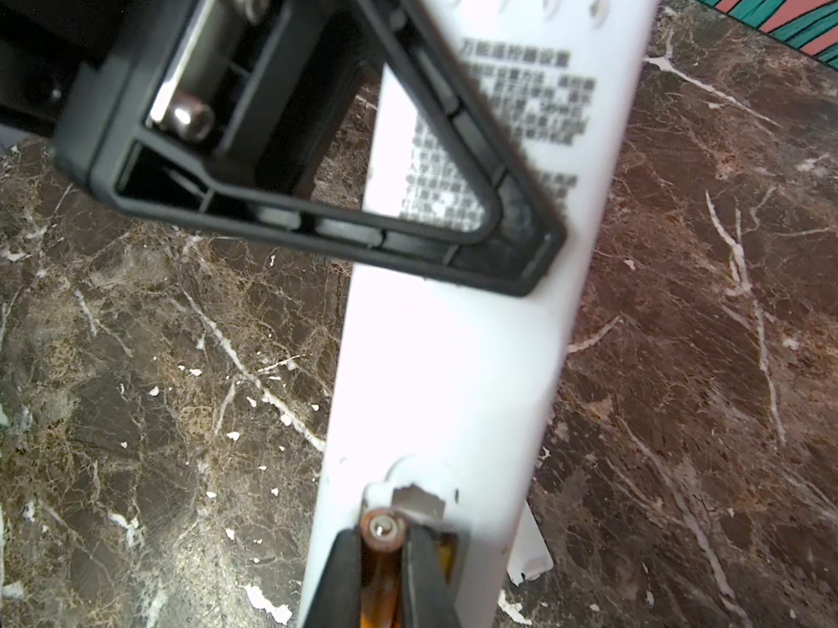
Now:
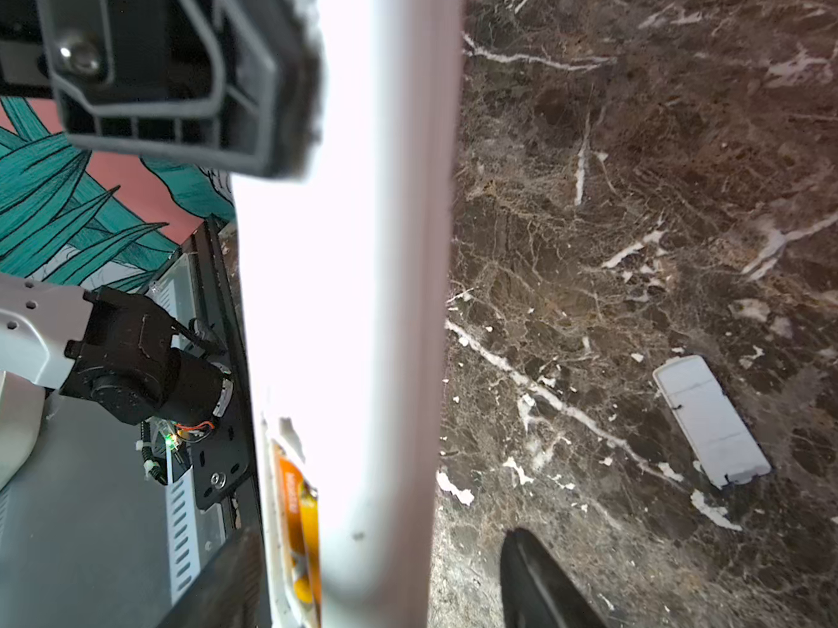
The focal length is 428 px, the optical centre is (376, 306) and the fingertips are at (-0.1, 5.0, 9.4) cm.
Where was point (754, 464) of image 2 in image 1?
[542, 560]
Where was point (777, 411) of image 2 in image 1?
[558, 509]
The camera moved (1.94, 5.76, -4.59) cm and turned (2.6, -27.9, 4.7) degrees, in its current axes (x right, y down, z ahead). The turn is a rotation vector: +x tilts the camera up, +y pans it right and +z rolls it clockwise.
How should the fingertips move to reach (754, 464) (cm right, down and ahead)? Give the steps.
Same point in image 1: (542, 560)
Lens distortion: small
Corrected for the turn = (542, 560) rotated by (-2.6, 27.9, -4.7) degrees = (924, 679)
Shift in y = 679 - 464 = 215 px
Pixels from centre = 679 - 306 = 373 px
Depth = (focal length * move down - pixels from centre * move ahead) / shift = (428 * 5.76 - 373 * (-4.59)) / 215 = (2465.28 - (-1712.07)) / 215 = 4177.35 / 215 = 19.4 cm
Right of the camera ~ 17.2 cm
Down from the camera ~ 6.7 cm
From the fingertips = (right, down, depth) - fingertips = (17.2, 6.7, 19.4) - (-0.1, 5.0, 9.4) = (17.3, 1.7, 10.0) cm
Is that point where the fingertips would close? no
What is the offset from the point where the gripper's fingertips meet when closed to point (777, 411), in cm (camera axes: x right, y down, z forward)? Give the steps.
Same point in image 1: (558, 509)
Lens distortion: small
Corrected for the turn = (558, 509) rotated by (-2.6, 27.9, -4.7) degrees = (948, 605)
Shift in y = 605 - 411 = 194 px
Pixels from centre = 605 - 306 = 299 px
Depth = (focal length * move down - pixels from centre * move ahead) / shift = (428 * 5.76 - 299 * (-4.59)) / 194 = (2465.28 - (-1372.41)) / 194 = 3837.69 / 194 = 19.8 cm
Right of the camera ~ 18.6 cm
Down from the camera ~ 4.5 cm
From the fingertips = (right, down, depth) - fingertips = (18.6, 4.5, 19.8) - (-0.1, 5.0, 9.4) = (18.7, -0.5, 10.4) cm
Is that point where the fingertips would close? no
